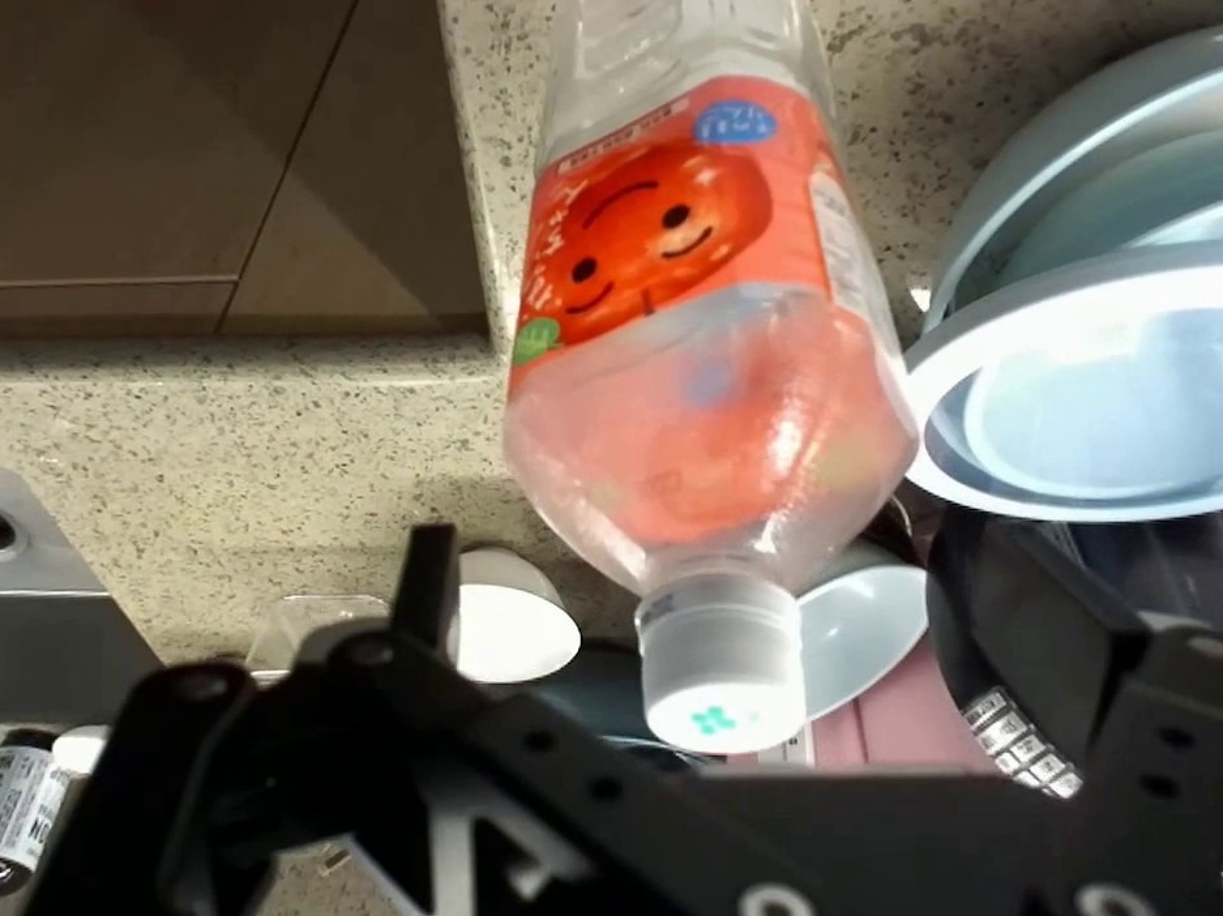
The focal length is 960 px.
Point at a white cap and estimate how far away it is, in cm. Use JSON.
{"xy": [723, 666], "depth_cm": 17.4}
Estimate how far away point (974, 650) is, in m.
0.441
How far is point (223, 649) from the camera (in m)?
0.805
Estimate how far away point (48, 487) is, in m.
0.647
